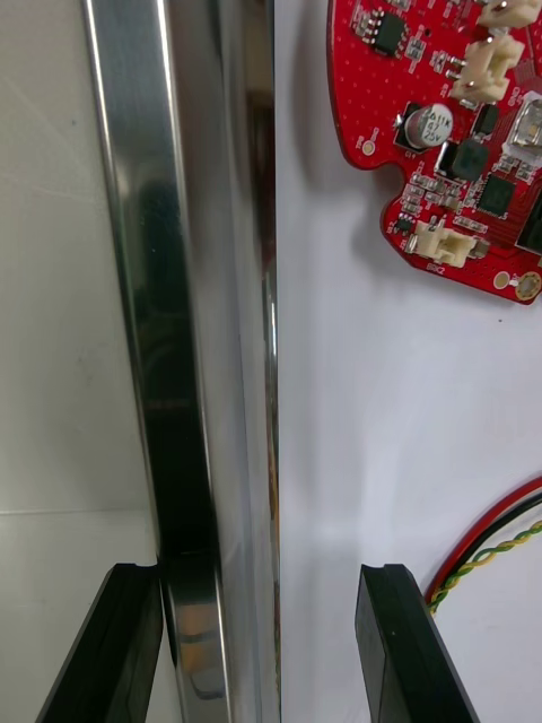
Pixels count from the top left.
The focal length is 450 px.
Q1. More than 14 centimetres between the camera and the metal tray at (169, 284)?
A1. No

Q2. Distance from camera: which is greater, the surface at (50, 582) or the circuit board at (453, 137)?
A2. The surface at (50, 582)

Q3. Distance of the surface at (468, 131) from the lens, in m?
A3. 0.077 metres

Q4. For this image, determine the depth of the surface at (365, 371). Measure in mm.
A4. 102 millimetres

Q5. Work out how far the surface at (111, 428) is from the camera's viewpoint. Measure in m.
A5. 0.106 metres

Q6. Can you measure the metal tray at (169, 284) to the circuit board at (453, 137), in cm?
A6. 5.6 centimetres

